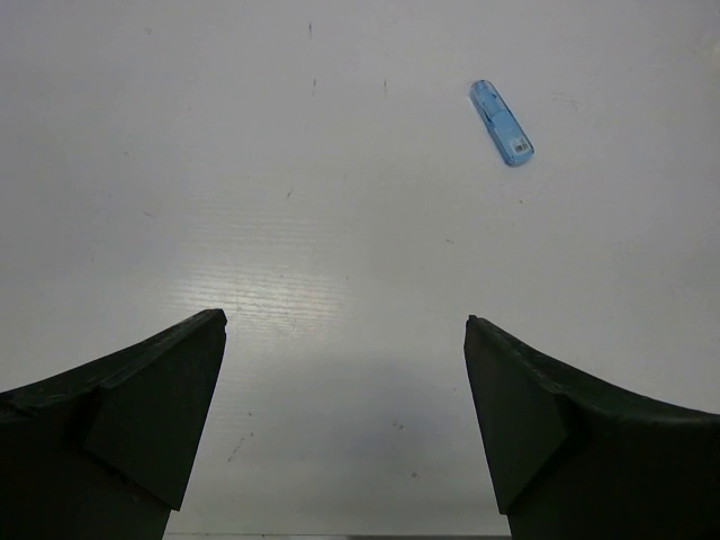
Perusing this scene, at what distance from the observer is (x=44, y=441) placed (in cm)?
6.7

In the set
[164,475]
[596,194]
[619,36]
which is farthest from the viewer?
[619,36]

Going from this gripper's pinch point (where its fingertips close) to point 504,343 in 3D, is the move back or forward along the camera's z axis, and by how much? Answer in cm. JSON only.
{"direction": "back", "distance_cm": 3.7}

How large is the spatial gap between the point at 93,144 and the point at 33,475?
1.223 feet

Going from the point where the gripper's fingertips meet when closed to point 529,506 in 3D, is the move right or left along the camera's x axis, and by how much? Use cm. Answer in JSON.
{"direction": "right", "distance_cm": 4.2}

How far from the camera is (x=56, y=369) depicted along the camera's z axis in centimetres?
33.4

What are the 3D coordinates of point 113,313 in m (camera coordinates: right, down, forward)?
(-0.194, 0.031, 0.345)

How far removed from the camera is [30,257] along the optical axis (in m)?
0.345

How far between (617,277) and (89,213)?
454 millimetres

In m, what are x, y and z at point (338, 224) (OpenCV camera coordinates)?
(-0.019, -0.042, 0.375)

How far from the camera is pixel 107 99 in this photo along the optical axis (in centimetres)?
37.2

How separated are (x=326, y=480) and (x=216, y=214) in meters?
0.231

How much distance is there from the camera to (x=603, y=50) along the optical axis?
42.8 cm

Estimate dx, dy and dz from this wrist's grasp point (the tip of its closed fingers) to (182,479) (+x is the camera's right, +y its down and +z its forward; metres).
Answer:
(-0.042, 0.039, -0.031)

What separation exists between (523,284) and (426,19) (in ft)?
0.862

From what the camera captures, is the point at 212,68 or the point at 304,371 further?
the point at 212,68

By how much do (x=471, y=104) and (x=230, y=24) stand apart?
0.230 metres

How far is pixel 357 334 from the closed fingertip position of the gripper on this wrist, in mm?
215

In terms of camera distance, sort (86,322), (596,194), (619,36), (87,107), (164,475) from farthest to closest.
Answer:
(619,36) → (596,194) → (87,107) → (86,322) → (164,475)

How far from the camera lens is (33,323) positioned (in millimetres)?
338

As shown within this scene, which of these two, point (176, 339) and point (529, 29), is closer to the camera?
point (176, 339)

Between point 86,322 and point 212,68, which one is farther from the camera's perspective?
point 212,68

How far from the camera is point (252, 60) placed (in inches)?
15.37

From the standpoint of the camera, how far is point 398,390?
35.8 cm

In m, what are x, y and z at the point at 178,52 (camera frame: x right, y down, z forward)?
(-0.160, -0.195, 0.385)

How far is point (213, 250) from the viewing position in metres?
0.361

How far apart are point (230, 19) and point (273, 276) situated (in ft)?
0.780
